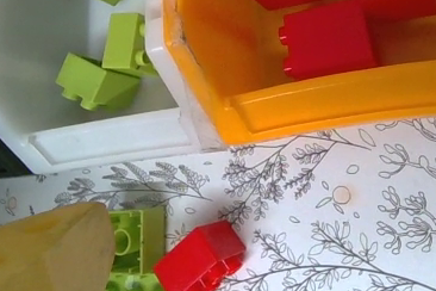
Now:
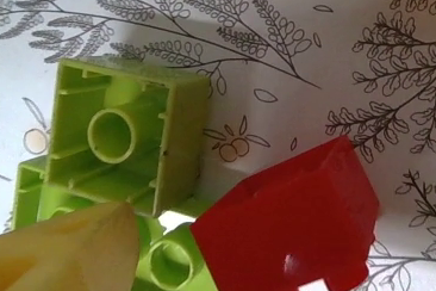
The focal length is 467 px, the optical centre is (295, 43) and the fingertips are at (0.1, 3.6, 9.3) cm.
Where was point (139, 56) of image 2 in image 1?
[133, 206]
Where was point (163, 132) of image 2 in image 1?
[141, 233]
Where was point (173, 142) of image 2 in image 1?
[146, 237]
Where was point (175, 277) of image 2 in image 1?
out of view
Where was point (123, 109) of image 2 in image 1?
[124, 228]
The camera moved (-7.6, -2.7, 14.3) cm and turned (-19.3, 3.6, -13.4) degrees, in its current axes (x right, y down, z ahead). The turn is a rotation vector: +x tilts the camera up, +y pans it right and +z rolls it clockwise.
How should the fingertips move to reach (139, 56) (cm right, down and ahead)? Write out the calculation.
Match in image 1: (133, 206)
Lens distortion: small
Corrected for the turn = (133, 206) rotated by (19.3, -3.6, 13.4) degrees = (92, 2)
Shift in y = 2 - 56 = -54 px
Pixels from centre = 2 - 43 = -41 px
Depth = (focal length * move down - pixels from centre * move ahead) / shift = (467 * (-2.7) - (-41) * 14.3) / (-54) = (-1260.9 - (-586.3)) / (-54) = -674.6 / (-54) = 12.5 cm
Right of the camera = (x - centre x) * depth / focal length = (139 - 295) * 12.5 / 467 = -4.2 cm
Down from the camera = (y - centre y) * depth / focal length = (56 - 43) * 12.5 / 467 = 0.3 cm
Offset = (right, down, depth) - fingertips = (-4.2, 0.3, 12.5) - (0.1, 3.6, 9.3) = (-4.3, -3.3, 3.2) cm
If I closed now, would that point be between the fingertips? no
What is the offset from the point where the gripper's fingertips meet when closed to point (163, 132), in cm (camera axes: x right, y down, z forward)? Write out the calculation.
Match in image 1: (141, 233)
Lens distortion: small
Corrected for the turn = (141, 233) rotated by (19.3, -3.6, 13.4) degrees = (98, 28)
Shift in y = 28 - 132 = -104 px
Pixels from centre = 28 - 43 = -15 px
Depth = (focal length * move down - pixels from centre * move ahead) / shift = (467 * (-2.7) - (-15) * 14.3) / (-104) = (-1260.9 - (-214.5)) / (-104) = -1046.4 / (-104) = 10.1 cm
Right of the camera = (x - centre x) * depth / focal length = (163 - 295) * 10.1 / 467 = -2.9 cm
Down from the camera = (y - centre y) * depth / focal length = (132 - 43) * 10.1 / 467 = 1.9 cm
Offset = (right, down, depth) - fingertips = (-2.9, 1.9, 10.1) - (0.1, 3.6, 9.3) = (-3.0, -1.7, 0.8) cm
If I closed now, would that point be between the fingertips? maybe
